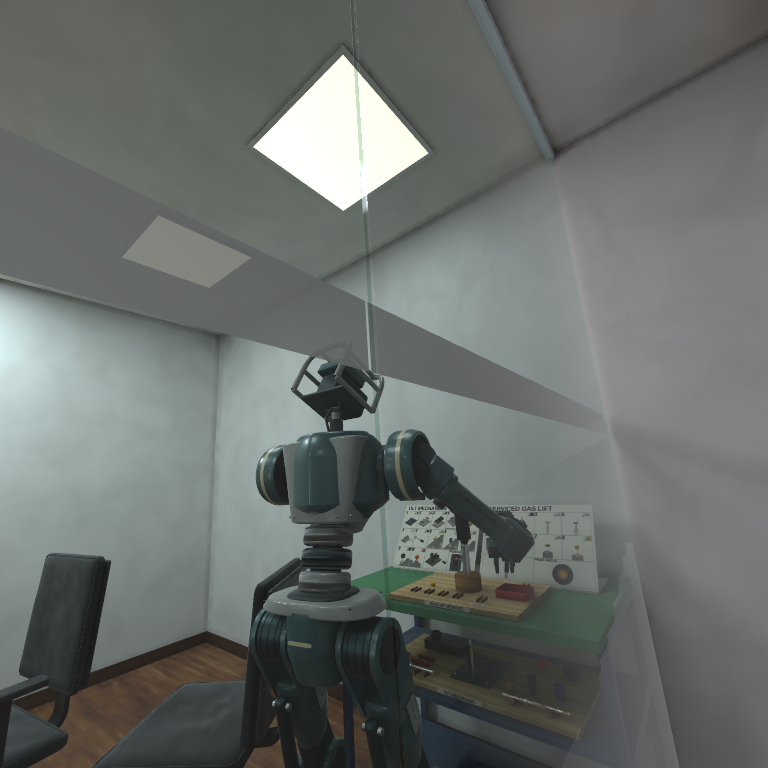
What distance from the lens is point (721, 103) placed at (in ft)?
4.617

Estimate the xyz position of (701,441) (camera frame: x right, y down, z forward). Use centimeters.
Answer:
(110.4, 20.0, 129.9)

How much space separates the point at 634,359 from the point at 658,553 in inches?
27.96

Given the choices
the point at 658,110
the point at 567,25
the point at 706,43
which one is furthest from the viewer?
the point at 658,110

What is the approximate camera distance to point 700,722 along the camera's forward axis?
3.934 feet

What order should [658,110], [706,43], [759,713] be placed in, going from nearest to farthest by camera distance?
[759,713]
[706,43]
[658,110]

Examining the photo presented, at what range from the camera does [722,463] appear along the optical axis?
1.257 meters

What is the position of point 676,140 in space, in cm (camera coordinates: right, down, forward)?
(115.9, -96.5, 148.1)

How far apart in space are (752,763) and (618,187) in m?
2.029

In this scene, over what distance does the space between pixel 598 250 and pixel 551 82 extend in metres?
0.678

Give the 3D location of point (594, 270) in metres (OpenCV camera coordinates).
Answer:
(0.901, -0.486, 1.600)

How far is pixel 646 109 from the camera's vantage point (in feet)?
5.139

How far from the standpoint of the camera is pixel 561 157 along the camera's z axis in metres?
1.766

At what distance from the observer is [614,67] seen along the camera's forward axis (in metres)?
1.425

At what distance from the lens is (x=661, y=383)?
1.395m

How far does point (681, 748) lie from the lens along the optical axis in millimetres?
1217

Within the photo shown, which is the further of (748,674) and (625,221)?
(625,221)

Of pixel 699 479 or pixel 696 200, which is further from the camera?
pixel 696 200

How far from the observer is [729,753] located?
1150mm

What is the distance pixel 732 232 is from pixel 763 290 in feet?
0.785

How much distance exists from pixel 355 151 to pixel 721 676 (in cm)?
237.5

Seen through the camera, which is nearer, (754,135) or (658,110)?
(754,135)

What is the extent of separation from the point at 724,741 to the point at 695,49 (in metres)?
2.358
